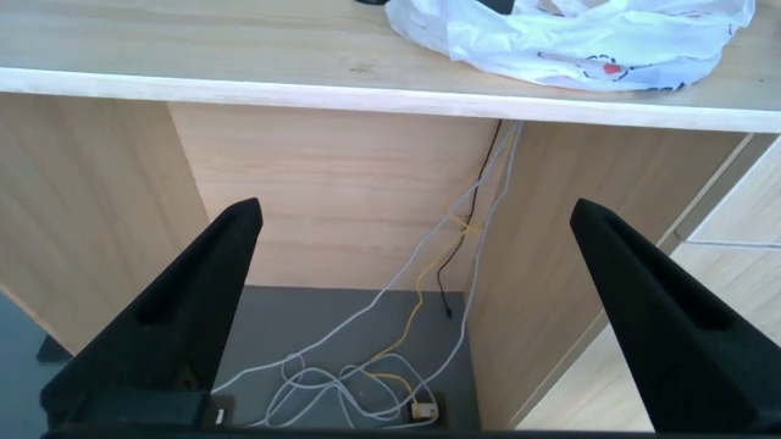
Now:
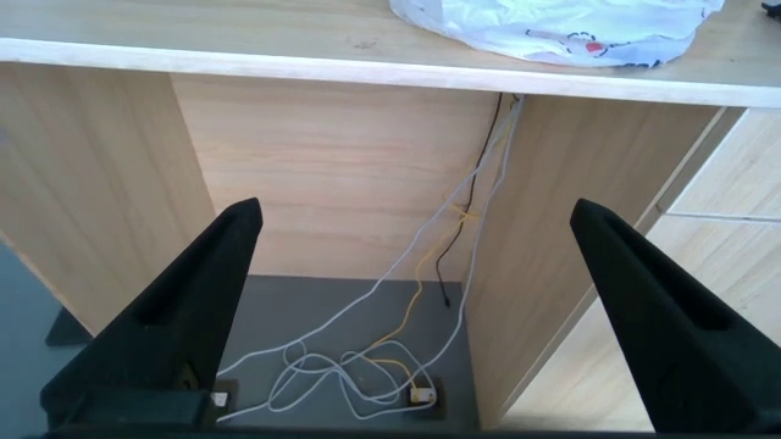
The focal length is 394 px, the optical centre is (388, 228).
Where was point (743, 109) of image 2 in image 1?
[775, 135]
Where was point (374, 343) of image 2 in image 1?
[374, 356]
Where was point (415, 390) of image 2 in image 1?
[416, 406]
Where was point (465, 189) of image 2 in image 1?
[467, 201]
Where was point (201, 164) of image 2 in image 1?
[195, 176]
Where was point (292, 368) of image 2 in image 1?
[290, 383]
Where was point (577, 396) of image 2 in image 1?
[585, 417]
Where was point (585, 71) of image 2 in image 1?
[602, 96]
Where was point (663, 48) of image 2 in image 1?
[687, 69]
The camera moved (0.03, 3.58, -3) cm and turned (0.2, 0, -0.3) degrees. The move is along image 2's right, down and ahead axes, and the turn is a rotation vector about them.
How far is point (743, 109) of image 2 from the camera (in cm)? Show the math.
In image 1: (775, 135)
Lens distortion: too large to triangulate
Estimated depth ~ 36.4 cm
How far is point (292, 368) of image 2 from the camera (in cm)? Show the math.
In image 1: (290, 383)
Lens distortion: small
Corrected for the turn = (290, 383) rotated by (-0.2, 0, 0.3) degrees = (289, 384)
Disparity in y = 384 - 368 = 16 px
Pixels from centre = 384 - 228 = 156 px
Depth = (focal length * move down - pixels from centre * move ahead) / disparity = (394 * 3.58 - 156 * (-3)) / 16 = (1410.52 - (-468)) / 16 = 1878.52 / 16 = 117.4 cm
